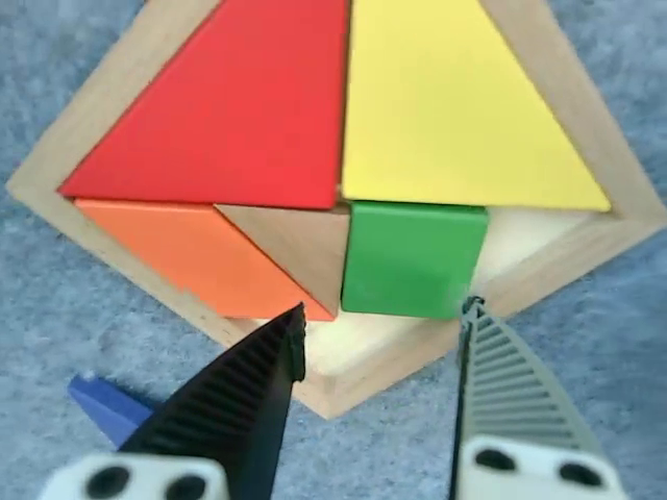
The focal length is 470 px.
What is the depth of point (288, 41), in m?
0.099
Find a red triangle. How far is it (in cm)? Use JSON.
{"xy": [240, 115], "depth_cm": 10.6}
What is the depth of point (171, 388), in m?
0.169
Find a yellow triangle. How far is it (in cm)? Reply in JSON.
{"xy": [448, 104], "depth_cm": 10.6}
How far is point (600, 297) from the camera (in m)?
0.146
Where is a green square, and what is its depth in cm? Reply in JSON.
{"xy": [412, 255], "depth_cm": 12.5}
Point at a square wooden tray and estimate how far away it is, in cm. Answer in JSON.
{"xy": [360, 375], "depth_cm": 15.7}
